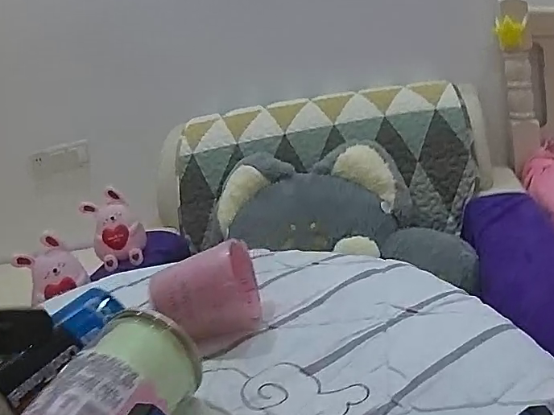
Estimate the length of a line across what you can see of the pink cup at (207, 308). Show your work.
Physical size ≈ 6.1 cm
Opposite edges: (194, 255), (215, 339)
Size in the image = √((215 - 194)² + (339 - 255)²) = 87 px
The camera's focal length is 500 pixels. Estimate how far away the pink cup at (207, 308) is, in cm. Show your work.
Depth = focal length × physical size / size in the image = 500 × 6.1 / 87 = 35.1 cm
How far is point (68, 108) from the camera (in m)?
1.22
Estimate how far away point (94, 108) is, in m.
1.22
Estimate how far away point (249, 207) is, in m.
0.96
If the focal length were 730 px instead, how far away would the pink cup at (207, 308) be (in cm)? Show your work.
Depth = focal length × physical size / size in the image = 730 × 6.1 / 87 = 51.2 cm
